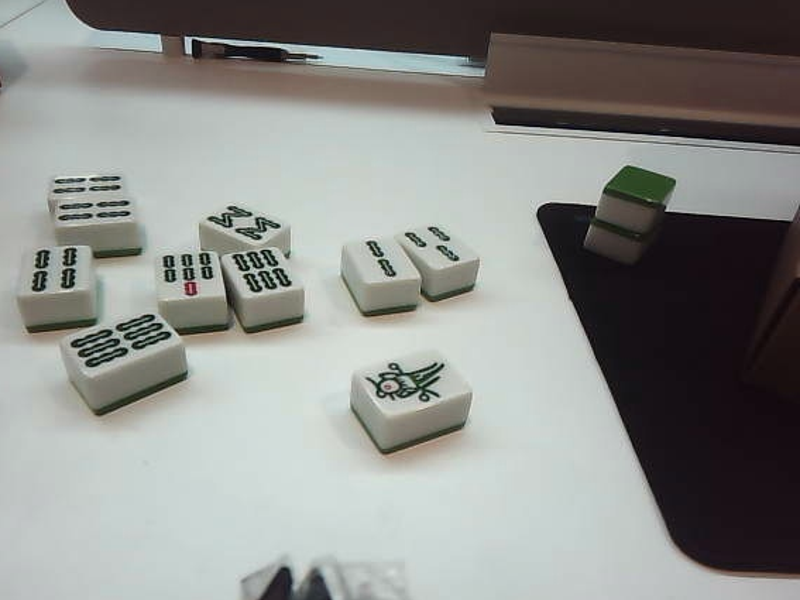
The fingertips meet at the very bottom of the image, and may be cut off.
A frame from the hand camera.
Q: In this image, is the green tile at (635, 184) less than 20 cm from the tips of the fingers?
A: No.
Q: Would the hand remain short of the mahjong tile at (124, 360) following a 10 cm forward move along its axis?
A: Yes.
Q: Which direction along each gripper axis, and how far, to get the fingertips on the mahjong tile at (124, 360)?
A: Go 91 mm left, 60 mm down and 165 mm forward.
